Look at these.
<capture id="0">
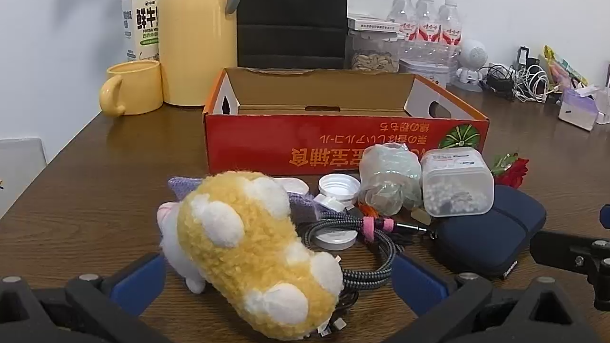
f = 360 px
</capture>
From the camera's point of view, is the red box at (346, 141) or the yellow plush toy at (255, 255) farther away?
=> The red box
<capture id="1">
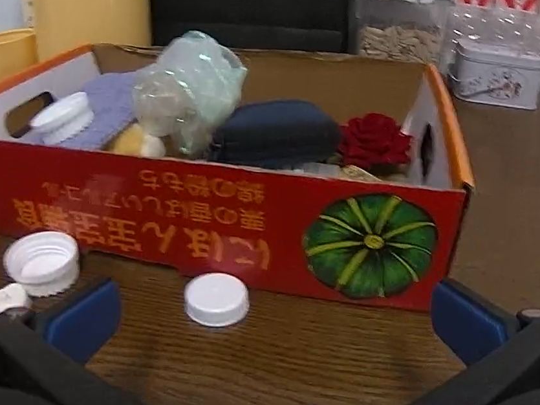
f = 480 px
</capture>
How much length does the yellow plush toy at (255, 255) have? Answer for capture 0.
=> 9.6 cm
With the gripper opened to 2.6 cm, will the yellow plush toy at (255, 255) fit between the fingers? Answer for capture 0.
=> No
